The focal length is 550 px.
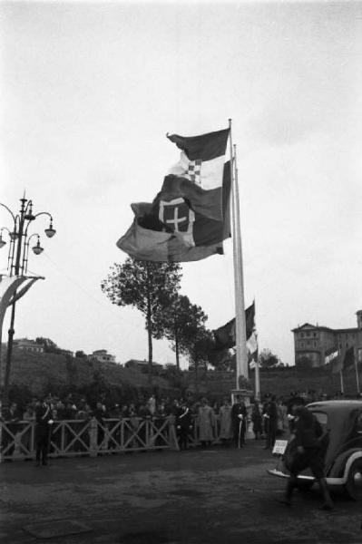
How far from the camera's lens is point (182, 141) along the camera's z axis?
19.7 meters

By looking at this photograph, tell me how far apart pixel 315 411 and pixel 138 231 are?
10.8 meters

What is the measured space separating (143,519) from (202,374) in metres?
63.0

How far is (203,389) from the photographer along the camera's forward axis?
6475 cm

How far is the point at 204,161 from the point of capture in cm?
1950

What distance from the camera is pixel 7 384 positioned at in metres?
17.5

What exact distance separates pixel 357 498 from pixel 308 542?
119 inches

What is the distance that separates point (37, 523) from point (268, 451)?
11066 mm

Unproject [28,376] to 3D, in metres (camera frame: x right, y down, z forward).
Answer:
(-10.81, 7.43, 39.12)

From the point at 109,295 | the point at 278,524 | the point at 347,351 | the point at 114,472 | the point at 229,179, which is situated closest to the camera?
the point at 278,524

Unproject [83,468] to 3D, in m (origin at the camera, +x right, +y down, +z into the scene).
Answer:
(-2.43, 4.88, 13.70)

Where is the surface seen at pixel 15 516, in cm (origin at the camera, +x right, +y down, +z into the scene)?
(-241, 357, 805)

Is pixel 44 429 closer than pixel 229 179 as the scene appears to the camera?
Yes

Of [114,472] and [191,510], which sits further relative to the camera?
[114,472]

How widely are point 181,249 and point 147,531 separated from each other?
1237 centimetres

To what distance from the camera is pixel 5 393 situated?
56.6ft

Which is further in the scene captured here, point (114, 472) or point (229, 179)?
point (229, 179)

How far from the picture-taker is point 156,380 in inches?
2050

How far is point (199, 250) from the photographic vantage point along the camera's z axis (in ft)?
61.3

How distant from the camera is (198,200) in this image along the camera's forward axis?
1884cm

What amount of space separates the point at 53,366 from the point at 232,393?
2595 cm

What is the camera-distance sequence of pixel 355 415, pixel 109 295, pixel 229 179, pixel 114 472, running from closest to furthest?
pixel 355 415
pixel 114 472
pixel 229 179
pixel 109 295

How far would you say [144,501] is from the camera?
9117 mm
